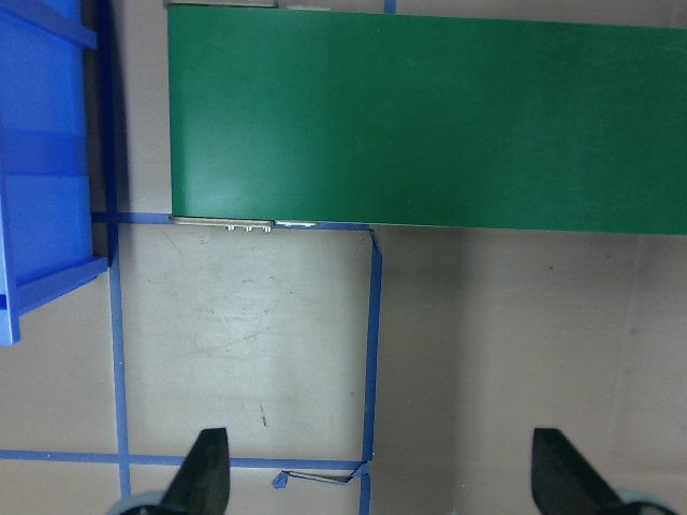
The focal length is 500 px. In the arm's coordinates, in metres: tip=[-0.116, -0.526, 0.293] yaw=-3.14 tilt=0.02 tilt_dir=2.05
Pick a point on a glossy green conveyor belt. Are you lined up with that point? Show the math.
Glossy green conveyor belt: pixel (318, 117)
Where the gripper would land: (358, 277)
Gap right in the image ≈ -0.030 m
Gap up in the image ≈ 0.135 m
Image right, in the arm's axes = (cos(yaw), sin(yaw)) = (cos(-3.14), sin(-3.14)) = (-1.000, -0.002)
Image up, in the arm's axes = (-sin(yaw), cos(yaw)) = (0.002, -1.000)
Move = gap right × image right + gap up × image up = -0.030 × (-1.000, -0.002) + 0.135 × (0.002, -1.000) = (0.030, -0.135) m
Goal = tip + move = (-0.116, -0.526) + (0.030, -0.135) = (-0.086, -0.661) m
Length of the move = √(0.030² + (-0.135)²) = 0.138 m
Lined up (within 0.02 m)? 0.138 ≥ 0.02, so no
